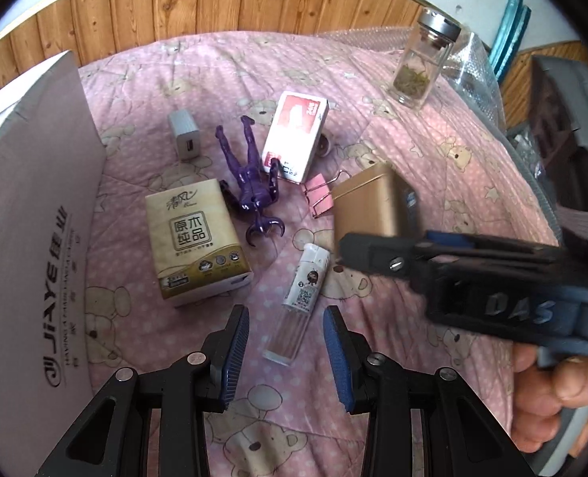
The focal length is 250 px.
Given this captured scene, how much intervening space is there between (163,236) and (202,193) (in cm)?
3.9

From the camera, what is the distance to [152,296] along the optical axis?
0.135 meters

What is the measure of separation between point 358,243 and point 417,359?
4.24 inches

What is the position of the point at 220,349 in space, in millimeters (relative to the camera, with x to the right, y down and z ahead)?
(-26, 40, 80)

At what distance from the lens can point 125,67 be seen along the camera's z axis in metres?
0.275

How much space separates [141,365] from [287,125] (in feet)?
0.642

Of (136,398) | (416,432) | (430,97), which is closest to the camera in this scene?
(136,398)

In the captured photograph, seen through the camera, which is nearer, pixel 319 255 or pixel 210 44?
pixel 319 255

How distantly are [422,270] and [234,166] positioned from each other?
0.157 m

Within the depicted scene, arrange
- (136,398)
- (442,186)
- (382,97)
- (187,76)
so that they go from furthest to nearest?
(382,97), (187,76), (442,186), (136,398)

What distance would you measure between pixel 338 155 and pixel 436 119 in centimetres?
24.6

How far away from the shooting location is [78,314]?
0.352 feet

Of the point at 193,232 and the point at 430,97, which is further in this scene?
the point at 430,97

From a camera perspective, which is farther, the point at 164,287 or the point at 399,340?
the point at 399,340

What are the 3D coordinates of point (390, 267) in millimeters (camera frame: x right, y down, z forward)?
(41, 12, 99)

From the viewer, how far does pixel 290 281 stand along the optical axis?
160mm

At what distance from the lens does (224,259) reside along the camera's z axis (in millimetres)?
133

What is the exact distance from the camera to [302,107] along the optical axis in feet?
0.560

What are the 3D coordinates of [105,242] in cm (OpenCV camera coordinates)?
(-13.9, 0.1, 14.4)

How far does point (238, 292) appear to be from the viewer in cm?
14.9

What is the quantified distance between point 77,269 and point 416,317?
24.5cm

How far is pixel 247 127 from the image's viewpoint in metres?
0.192

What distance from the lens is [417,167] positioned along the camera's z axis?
0.250 m
